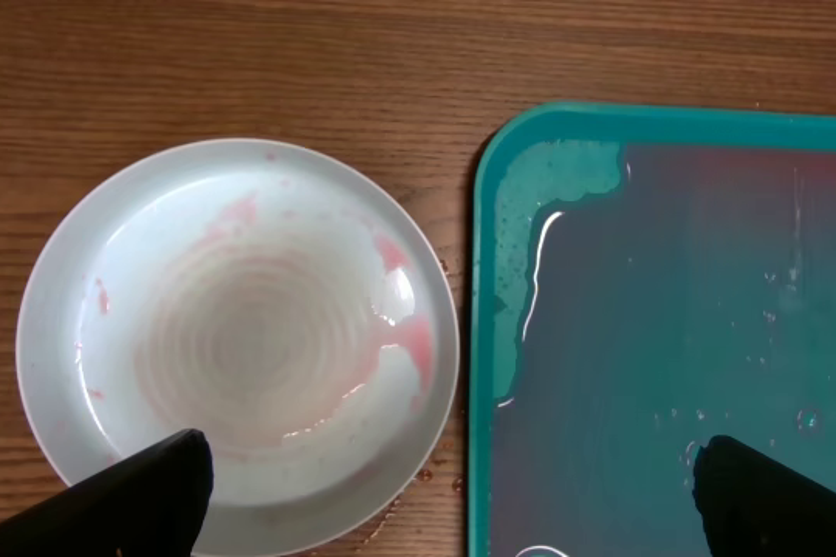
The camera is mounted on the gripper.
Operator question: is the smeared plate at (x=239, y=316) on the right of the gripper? no
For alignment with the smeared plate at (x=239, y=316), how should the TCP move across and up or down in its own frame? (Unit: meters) left by 0.104m, down by 0.050m
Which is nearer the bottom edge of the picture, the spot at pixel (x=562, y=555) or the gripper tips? the spot at pixel (x=562, y=555)
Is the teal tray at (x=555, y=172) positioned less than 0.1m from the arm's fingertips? no
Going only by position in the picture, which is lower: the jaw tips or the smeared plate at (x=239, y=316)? the jaw tips
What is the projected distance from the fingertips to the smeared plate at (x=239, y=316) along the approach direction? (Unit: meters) approx. 0.138m
